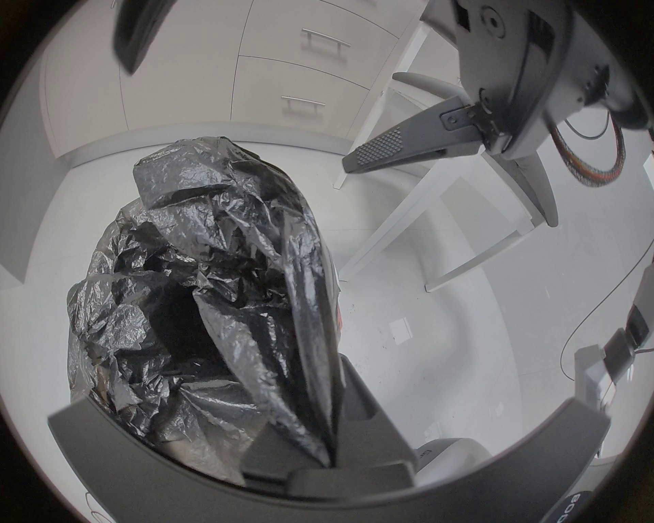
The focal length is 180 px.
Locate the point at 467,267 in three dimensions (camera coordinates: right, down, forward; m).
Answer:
(0.410, 0.017, 0.430)

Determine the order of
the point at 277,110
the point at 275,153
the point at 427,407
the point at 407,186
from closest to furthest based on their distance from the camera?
the point at 427,407, the point at 277,110, the point at 275,153, the point at 407,186

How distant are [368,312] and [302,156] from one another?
651mm

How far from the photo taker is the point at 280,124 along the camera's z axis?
1.737 ft

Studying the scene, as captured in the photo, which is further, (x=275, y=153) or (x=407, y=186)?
(x=407, y=186)

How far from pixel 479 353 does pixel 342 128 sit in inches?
43.10

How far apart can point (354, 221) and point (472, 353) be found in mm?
702

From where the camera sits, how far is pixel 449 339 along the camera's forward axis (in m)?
0.511

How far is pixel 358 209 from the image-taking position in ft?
2.061

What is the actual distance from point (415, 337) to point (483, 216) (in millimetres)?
923

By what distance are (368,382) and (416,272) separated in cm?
40.4

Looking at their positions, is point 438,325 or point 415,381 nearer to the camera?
point 415,381

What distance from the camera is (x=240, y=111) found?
43.4 cm

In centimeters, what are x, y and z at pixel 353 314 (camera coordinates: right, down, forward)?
(6.6, 13.3, 42.9)

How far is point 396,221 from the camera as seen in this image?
267 millimetres

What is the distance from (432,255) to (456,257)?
8.69 inches

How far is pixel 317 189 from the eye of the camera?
59.7 cm

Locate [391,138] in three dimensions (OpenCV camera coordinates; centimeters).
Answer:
(3.4, -6.4, 7.7)

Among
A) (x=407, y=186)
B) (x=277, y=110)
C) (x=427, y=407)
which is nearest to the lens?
(x=427, y=407)

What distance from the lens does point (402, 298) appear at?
20.14 inches

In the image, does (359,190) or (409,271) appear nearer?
(409,271)

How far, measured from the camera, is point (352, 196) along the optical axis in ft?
2.136

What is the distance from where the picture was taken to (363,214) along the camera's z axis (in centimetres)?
62.6
